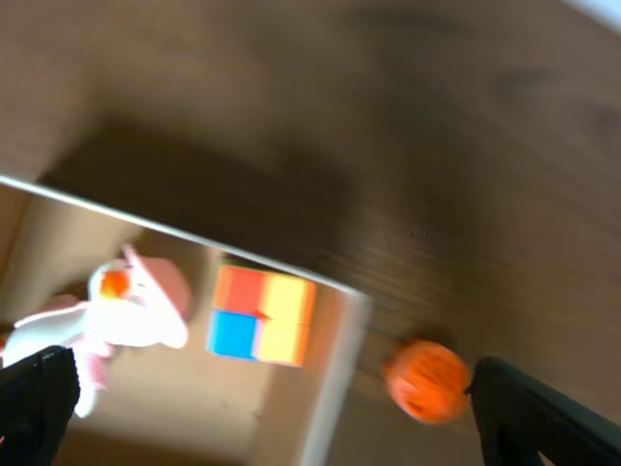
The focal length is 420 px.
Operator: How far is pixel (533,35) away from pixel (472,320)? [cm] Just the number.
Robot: 22.7
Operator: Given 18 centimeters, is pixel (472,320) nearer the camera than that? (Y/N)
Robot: N
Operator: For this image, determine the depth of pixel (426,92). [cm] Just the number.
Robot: 31.9
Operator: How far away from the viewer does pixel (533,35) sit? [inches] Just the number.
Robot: 13.5
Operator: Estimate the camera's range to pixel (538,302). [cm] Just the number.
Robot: 34.8
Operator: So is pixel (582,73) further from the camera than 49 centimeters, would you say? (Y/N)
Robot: N
